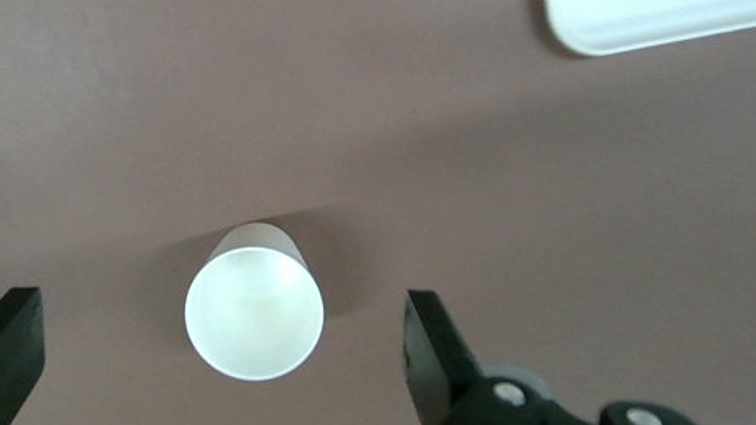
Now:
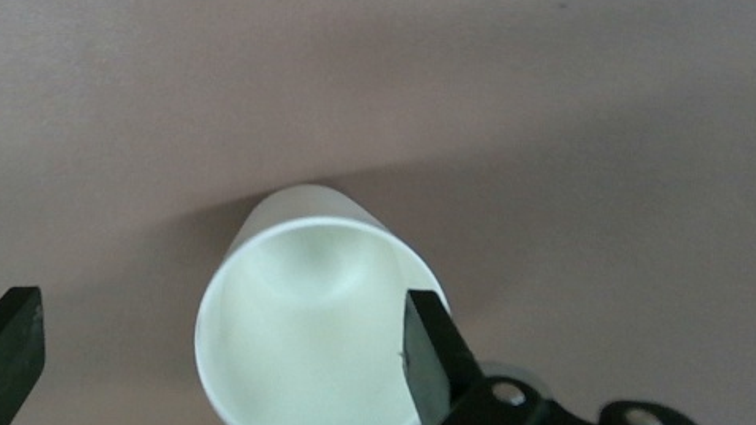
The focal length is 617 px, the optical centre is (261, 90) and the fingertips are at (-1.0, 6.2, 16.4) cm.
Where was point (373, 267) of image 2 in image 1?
[293, 276]
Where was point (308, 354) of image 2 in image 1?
[252, 326]
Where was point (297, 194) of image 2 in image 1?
[249, 228]
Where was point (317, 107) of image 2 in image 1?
[263, 174]
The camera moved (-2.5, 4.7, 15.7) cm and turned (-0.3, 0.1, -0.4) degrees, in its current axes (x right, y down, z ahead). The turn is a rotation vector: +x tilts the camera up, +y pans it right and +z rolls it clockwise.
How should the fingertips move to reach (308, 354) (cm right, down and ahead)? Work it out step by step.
Match in image 1: (252, 326)
Lens distortion: small
With the camera's turn undone = (252, 326) rotated by (0.3, -0.1, 0.4) degrees = (249, 322)
Shift in x = 249 − 308 = -59 px
Pixels from centre = 249 − 261 = -12 px
Depth = (focal length × move right − pixels from centre × move ahead) ÷ shift = (617 × (-2.5) − (-12) × 15.7) ÷ (-59) = (-1542.5 − (-188.4)) ÷ (-59) = -1354.1 ÷ (-59) = 23.0 cm
Right of the camera = (x − centre x) × depth ÷ focal length = (308 − 261) × 23.0 ÷ 617 = 1.8 cm
Down from the camera = (y − centre y) × depth ÷ focal length = (354 − 90) × 23.0 ÷ 617 = 9.8 cm
From the fingertips = (right, down, depth) − fingertips = (1.8, 9.8, 23.0) − (-1.0, 6.2, 16.4) = (2.8, 3.6, 6.6) cm
Would closing now pinch that exact spot? no
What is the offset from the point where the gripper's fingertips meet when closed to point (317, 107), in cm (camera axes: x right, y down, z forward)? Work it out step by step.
Match in image 1: (263, 174)
Lens distortion: small
With the camera's turn undone = (263, 174) rotated by (0.3, -0.1, 0.4) degrees = (261, 171)
Shift in y = 171 − 107 = 64 px
Pixels from centre = 171 − 90 = 81 px
Depth = (focal length × move down − pixels from centre × move ahead) ÷ shift = (617 × 4.7 − 81 × 15.7) ÷ 64 = (2899.9 − 1271.7) ÷ 64 = 1628.2 ÷ 64 = 25.4 cm
Right of the camera = (x − centre x) × depth ÷ focal length = (317 − 261) × 25.4 ÷ 617 = 2.3 cm
Down from the camera = (y − centre y) × depth ÷ focal length = (107 − 90) × 25.4 ÷ 617 = 0.7 cm
From the fingertips = (right, down, depth) − fingertips = (2.3, 0.7, 25.4) − (-1.0, 6.2, 16.4) = (3.3, -5.5, 9.0) cm
Would closing now pinch that exact spot? no
